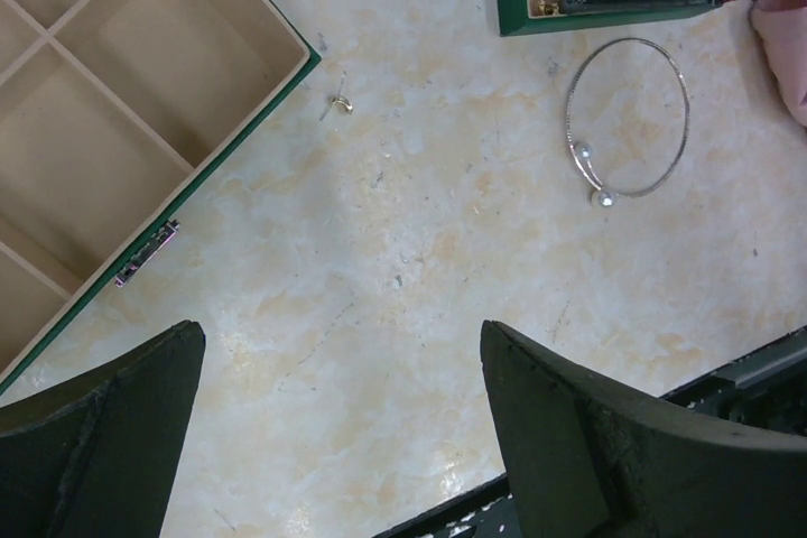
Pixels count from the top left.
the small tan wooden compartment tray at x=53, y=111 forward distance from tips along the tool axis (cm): 12
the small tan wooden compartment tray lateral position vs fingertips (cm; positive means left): 14
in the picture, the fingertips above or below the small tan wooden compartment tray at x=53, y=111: below
